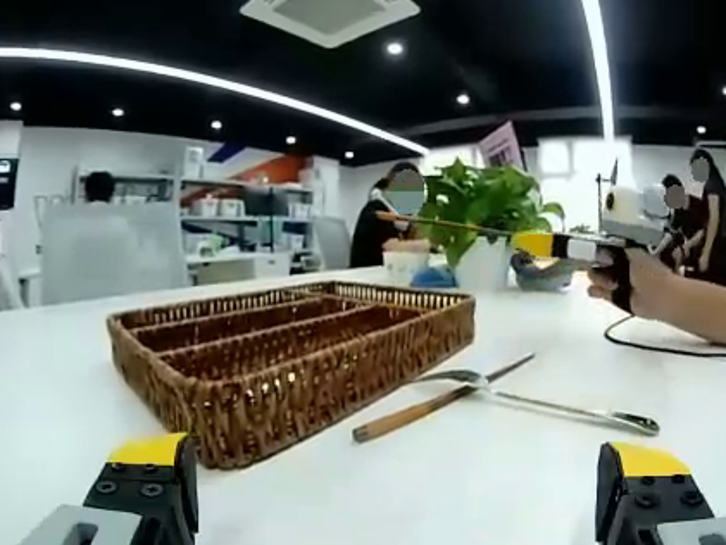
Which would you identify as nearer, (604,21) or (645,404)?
(645,404)

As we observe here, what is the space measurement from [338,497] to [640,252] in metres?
0.372

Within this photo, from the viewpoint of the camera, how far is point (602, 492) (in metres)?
0.073

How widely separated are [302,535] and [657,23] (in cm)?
345.5

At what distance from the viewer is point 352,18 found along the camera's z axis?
2069 mm

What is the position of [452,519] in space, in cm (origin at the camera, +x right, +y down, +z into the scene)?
(3.7, 11.1, 13.3)

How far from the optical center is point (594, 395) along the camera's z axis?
0.233 meters

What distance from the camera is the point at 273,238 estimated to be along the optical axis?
394.3 centimetres

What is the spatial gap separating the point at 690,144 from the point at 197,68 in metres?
6.063

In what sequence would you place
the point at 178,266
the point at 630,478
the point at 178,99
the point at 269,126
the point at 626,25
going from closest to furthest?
the point at 630,478
the point at 178,266
the point at 626,25
the point at 178,99
the point at 269,126

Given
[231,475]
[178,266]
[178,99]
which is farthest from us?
[178,99]

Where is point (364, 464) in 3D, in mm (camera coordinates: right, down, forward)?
(-1, 107, 183)

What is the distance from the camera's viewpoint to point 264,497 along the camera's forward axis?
15.2cm

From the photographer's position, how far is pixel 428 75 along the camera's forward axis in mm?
3338

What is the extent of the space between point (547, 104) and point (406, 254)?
3.990 m

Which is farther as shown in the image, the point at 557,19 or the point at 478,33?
the point at 478,33

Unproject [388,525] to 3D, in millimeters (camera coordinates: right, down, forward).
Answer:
(8, 111, 133)

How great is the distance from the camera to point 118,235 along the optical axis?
0.851 m

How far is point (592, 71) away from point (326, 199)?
4.195 m

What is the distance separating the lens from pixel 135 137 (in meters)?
3.900

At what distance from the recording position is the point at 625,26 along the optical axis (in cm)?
185.2

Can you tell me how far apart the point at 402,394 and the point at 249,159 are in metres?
5.460

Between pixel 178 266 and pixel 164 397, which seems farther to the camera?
pixel 178 266
